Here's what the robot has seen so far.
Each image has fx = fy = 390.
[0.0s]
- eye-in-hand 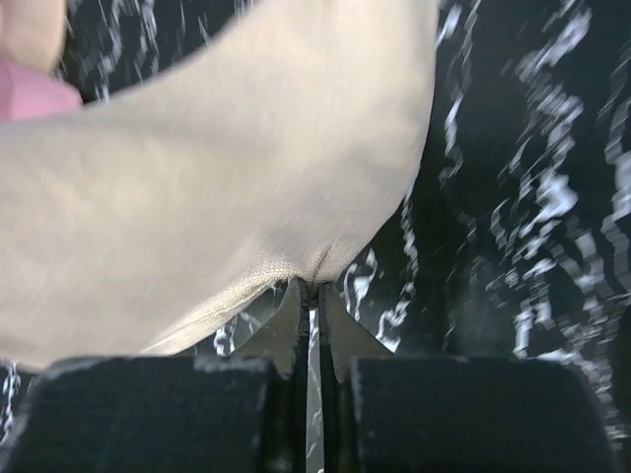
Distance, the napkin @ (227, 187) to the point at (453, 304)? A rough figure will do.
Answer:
Measured point to point, the napkin @ (227, 187) and the point at (453, 304) are 23 cm apart.
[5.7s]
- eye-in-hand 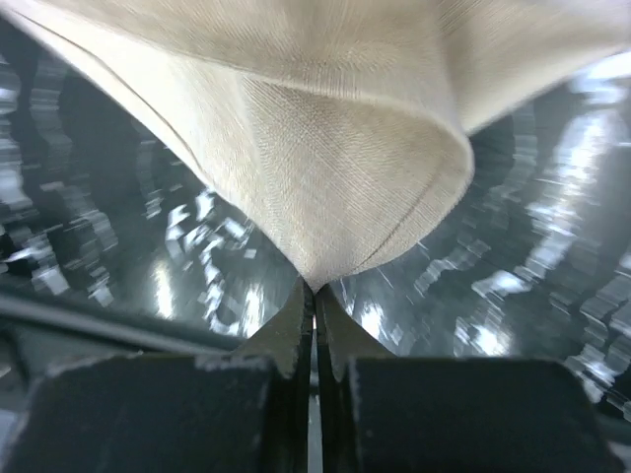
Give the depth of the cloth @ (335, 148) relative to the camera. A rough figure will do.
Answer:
The range from the camera to the cloth @ (335, 148) is 14 cm.
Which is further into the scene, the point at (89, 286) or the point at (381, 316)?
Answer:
Of the point at (89, 286) and the point at (381, 316), the more remote from the camera is the point at (89, 286).
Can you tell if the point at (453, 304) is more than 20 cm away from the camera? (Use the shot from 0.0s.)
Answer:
Yes.
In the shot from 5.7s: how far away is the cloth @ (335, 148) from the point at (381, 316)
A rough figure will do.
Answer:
The estimated distance from the cloth @ (335, 148) to the point at (381, 316) is 12 cm.
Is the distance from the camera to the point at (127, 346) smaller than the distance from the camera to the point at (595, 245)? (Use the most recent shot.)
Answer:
No.
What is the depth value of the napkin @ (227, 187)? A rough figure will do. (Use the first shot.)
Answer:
The napkin @ (227, 187) sits 36 cm from the camera.
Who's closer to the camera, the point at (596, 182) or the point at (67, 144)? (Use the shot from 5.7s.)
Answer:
When the point at (596, 182) and the point at (67, 144) are compared by distance to the camera, the closer is the point at (596, 182).
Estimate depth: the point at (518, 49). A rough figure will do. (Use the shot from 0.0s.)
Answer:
As far as I can tell, the point at (518, 49) is 35 cm from the camera.
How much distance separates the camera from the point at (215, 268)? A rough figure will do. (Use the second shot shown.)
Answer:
Along the camera's viewing axis, the point at (215, 268) is 23 cm out.
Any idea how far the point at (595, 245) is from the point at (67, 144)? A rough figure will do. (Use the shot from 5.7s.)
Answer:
The point at (595, 245) and the point at (67, 144) sit about 27 cm from each other.
